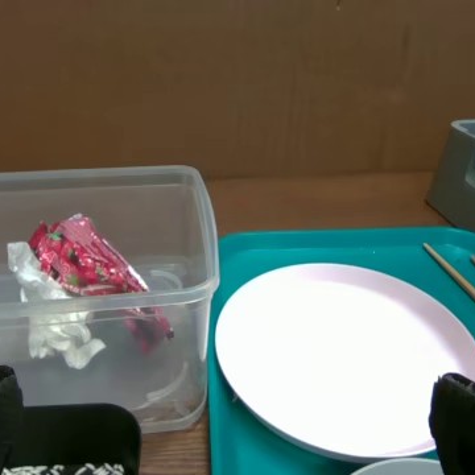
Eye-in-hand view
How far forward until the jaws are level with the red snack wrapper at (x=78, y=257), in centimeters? Approx. 20.4 cm.
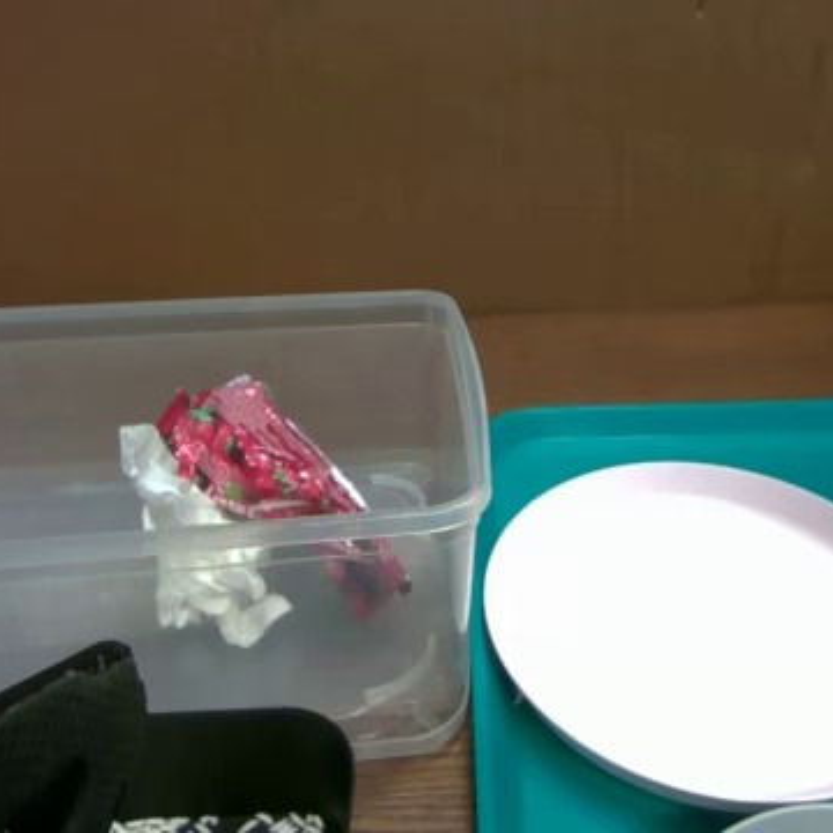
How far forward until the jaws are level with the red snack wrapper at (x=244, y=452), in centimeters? Approx. 20.3 cm.
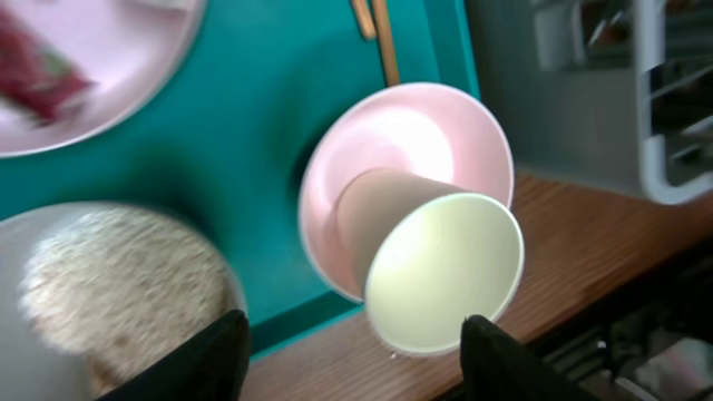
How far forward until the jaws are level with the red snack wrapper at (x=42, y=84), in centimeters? Approx. 8.5 cm.
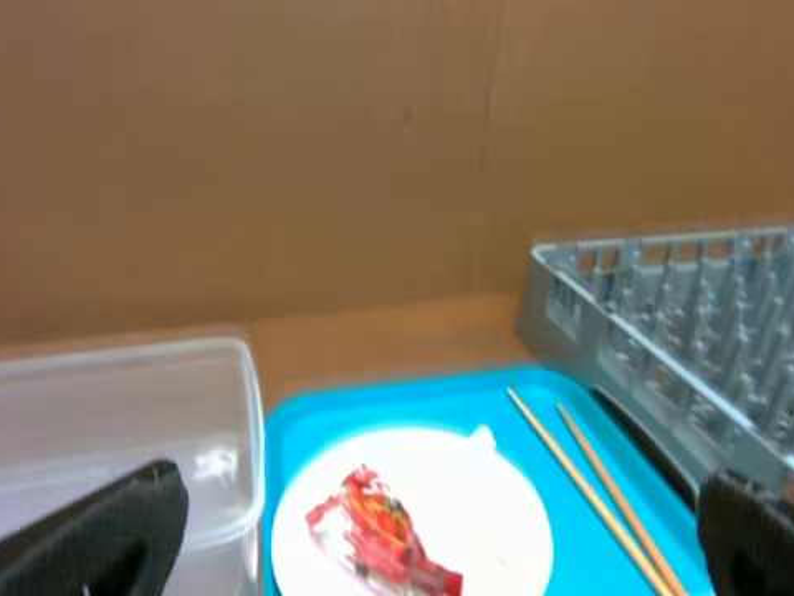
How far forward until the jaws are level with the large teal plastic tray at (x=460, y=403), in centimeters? Approx. 34.9 cm.
